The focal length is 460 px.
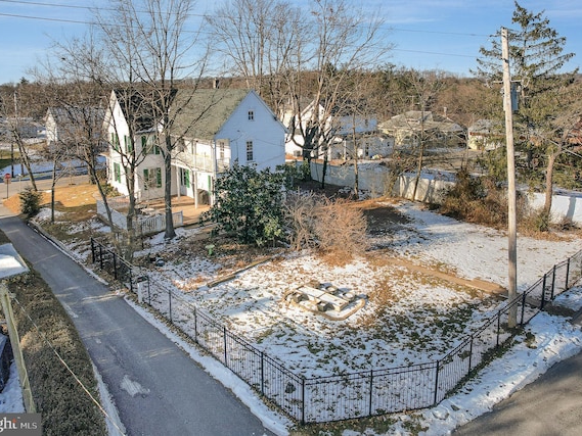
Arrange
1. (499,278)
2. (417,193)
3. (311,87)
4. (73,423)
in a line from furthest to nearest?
(311,87), (417,193), (499,278), (73,423)

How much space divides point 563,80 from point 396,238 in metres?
13.7

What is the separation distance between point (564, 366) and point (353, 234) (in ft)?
34.1

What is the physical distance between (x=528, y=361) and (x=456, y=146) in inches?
1861

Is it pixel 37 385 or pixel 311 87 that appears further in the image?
pixel 311 87

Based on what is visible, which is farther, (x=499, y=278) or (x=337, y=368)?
(x=499, y=278)

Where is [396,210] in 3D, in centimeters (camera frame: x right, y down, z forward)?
(676, -46, 2969)

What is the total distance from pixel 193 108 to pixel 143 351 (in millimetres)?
20281

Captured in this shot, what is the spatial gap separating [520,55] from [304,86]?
23885mm

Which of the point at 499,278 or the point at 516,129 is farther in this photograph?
the point at 516,129

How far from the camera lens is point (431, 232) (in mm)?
25189

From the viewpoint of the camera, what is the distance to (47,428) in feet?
31.4

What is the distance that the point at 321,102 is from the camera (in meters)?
51.0

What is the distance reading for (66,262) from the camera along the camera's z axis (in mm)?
22344

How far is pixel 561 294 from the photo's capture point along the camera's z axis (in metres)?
17.0

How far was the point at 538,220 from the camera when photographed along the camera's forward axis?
2439 centimetres

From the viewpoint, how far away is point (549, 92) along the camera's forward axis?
25.7 metres

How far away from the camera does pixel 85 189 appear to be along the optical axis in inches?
1502

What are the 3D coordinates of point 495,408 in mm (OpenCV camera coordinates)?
(4907, 4587, 11063)

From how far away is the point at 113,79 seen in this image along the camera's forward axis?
21.7 m

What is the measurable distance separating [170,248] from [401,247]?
1138cm

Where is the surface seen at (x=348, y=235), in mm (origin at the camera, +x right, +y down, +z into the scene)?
(2593, 787, 20965)

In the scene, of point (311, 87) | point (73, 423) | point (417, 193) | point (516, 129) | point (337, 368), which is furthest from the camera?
point (311, 87)
